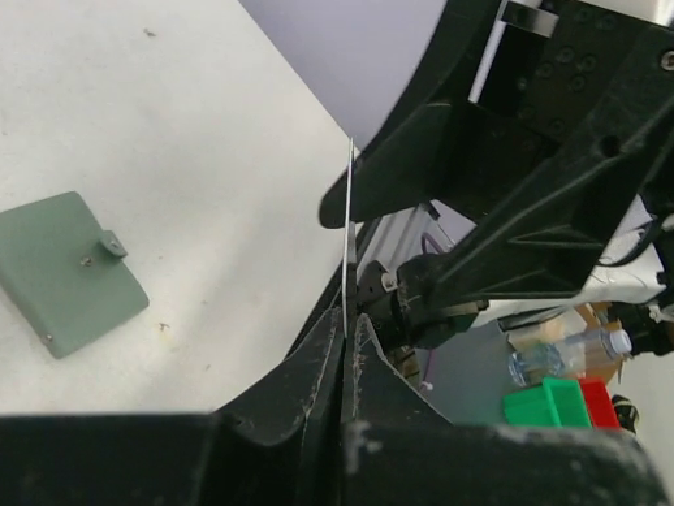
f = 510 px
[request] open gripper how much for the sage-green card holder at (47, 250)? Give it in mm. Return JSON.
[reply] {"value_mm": 83}
